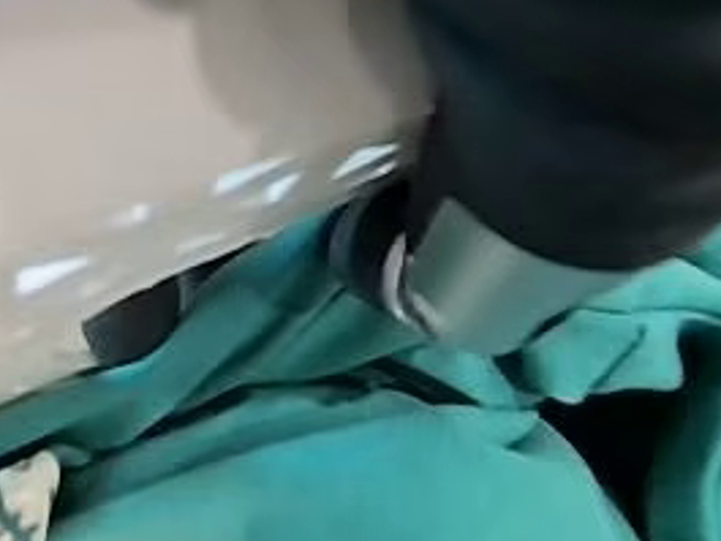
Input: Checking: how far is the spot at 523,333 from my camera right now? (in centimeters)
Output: Roughly 10.5 cm
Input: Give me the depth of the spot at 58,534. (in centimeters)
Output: Roughly 13.7 cm
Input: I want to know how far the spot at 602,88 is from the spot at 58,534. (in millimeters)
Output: Roughly 115 mm
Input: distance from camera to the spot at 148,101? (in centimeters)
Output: Roughly 6.5 cm
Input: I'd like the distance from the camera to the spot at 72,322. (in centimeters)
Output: Roughly 8.8 cm
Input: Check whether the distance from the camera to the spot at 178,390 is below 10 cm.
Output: No
